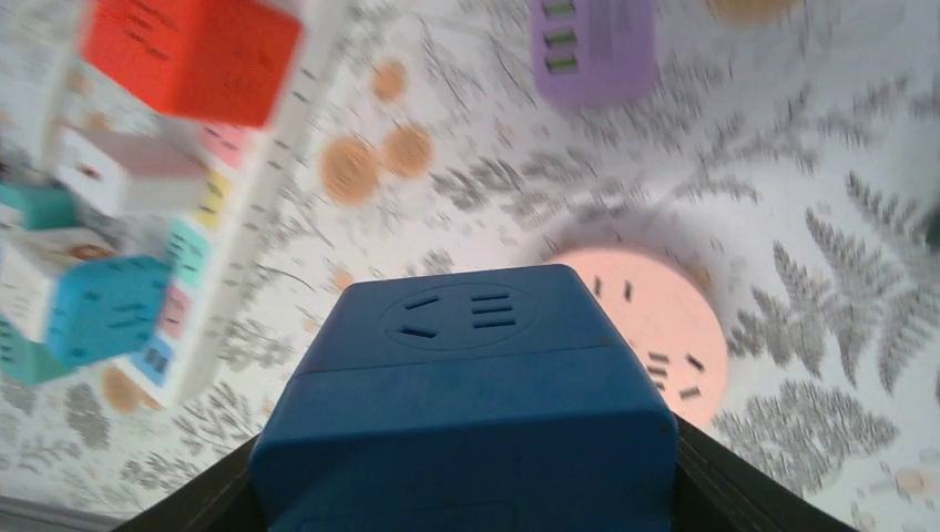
Aligning the claw with the dark blue cube plug adapter in the end effector's frame takes 0.2 cm left and 2.5 cm up.
From where the picture was taken, the dark blue cube plug adapter is about 6.9 cm away.
